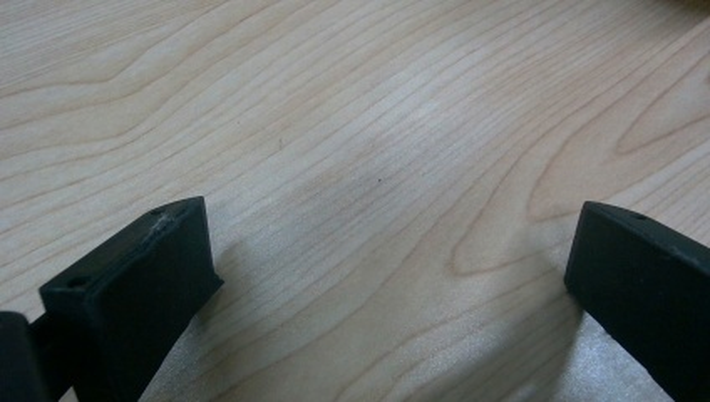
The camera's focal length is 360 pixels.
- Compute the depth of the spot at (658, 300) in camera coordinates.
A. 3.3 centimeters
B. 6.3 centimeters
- B
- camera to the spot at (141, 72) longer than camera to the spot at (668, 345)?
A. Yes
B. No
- A
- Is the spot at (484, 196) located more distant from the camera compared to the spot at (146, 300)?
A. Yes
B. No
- A
